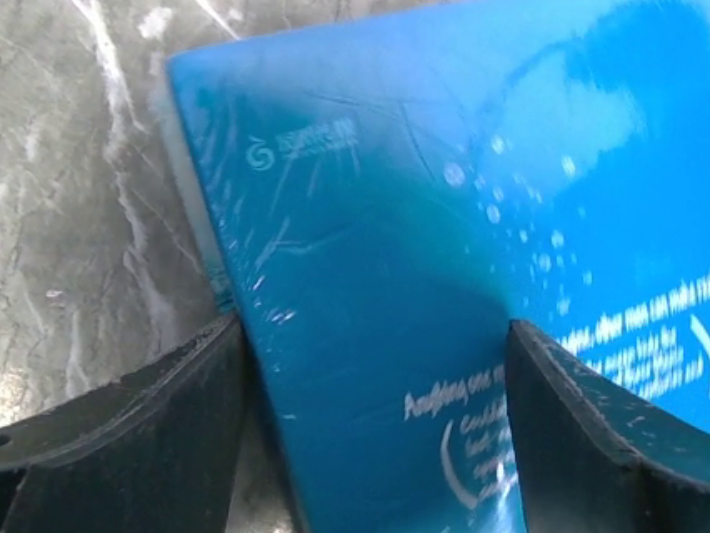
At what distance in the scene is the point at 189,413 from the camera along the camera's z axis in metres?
0.105

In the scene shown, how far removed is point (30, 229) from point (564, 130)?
124mm

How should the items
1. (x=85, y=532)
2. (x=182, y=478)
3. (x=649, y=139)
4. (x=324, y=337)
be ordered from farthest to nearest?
(x=649, y=139), (x=324, y=337), (x=182, y=478), (x=85, y=532)

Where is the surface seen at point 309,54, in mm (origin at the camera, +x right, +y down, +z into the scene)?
(-10, -45, 140)

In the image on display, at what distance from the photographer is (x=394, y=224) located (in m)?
0.143

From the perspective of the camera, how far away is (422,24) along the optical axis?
14.7 cm

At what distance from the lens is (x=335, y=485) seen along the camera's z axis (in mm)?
140

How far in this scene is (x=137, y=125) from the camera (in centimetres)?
15.3

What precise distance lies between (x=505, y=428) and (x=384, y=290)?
4.4 centimetres

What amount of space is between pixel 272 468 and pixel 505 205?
0.278 ft

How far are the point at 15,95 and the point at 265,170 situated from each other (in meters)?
0.058

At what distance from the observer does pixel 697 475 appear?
0.062 meters

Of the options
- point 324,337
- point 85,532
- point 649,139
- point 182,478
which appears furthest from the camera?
point 649,139

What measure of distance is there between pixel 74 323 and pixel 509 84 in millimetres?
113

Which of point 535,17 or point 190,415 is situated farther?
point 535,17

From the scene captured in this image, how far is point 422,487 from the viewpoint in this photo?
14.5 centimetres

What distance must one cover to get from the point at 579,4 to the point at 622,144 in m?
0.037

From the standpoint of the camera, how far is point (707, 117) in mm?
168

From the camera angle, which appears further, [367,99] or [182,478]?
[367,99]

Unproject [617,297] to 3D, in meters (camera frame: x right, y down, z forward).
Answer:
(0.066, 0.008, 0.159)

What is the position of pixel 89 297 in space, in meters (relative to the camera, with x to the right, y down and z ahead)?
(-0.059, 0.007, 0.150)

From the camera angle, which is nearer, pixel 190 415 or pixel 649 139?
pixel 190 415

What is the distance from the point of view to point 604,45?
0.159 m
